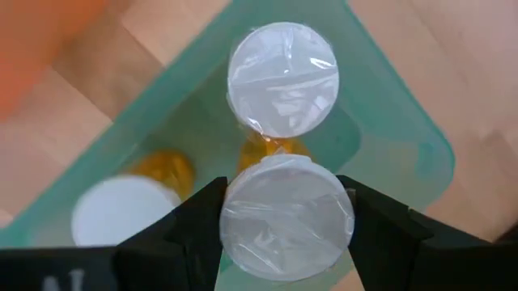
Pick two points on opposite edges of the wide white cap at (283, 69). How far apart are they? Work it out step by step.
True size ~ 4.0 cm
Endpoints: (283, 23), (283, 137)
Apparent size = 137 - 23 = 114 px
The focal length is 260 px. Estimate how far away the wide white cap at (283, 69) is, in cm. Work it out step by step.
Depth = focal length * true size / apparent size = 260 * 4.0 / 114 = 9.1 cm
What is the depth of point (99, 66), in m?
0.159
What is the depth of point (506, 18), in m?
0.179
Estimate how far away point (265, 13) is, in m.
0.162
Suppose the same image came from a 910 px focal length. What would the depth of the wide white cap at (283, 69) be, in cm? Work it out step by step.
Depth = focal length * true size / apparent size = 910 * 4.0 / 114 = 31.9 cm
